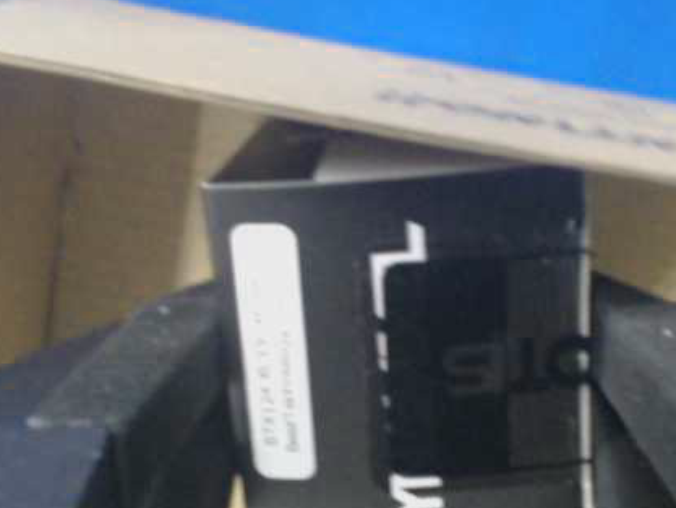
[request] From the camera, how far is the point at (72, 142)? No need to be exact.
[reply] around 19 centimetres
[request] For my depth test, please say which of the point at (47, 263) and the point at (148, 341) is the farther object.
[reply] the point at (47, 263)
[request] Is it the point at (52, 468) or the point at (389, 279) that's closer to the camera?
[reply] the point at (52, 468)
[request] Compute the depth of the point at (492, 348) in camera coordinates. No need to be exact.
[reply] around 13 centimetres
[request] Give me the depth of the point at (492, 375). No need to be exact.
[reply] around 13 centimetres
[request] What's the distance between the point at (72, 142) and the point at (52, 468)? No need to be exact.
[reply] around 12 centimetres
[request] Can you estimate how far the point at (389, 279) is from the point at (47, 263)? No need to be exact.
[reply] around 9 centimetres
